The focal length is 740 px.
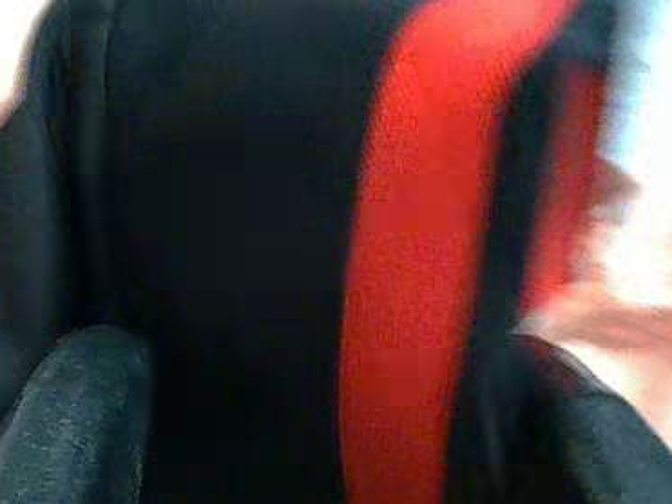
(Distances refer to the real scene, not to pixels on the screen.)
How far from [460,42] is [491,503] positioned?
0.051 metres

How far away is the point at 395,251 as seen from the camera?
0.082m

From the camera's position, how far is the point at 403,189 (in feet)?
0.268

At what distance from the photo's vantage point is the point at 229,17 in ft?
0.301

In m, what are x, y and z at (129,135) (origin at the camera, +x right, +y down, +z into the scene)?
(-0.028, -0.016, 0.098)

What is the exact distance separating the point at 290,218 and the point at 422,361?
0.022 m

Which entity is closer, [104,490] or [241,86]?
[104,490]

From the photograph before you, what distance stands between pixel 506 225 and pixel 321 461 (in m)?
0.035

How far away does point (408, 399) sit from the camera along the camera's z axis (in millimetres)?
81

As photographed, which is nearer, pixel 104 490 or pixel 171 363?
pixel 104 490

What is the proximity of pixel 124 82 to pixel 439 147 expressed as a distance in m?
0.045

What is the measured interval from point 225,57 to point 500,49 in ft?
0.103

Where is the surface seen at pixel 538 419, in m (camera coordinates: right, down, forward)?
(0.020, 0.017, 0.075)

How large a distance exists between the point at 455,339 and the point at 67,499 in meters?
0.043

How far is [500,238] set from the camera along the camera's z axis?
0.261ft

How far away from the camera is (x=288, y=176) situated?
8.7cm

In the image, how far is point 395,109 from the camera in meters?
0.082

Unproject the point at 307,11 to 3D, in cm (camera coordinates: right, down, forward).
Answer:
(-0.4, -2.7, 8.5)

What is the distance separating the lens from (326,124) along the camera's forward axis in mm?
85

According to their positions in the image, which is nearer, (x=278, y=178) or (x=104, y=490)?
(x=104, y=490)

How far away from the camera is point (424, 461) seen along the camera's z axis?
0.267ft
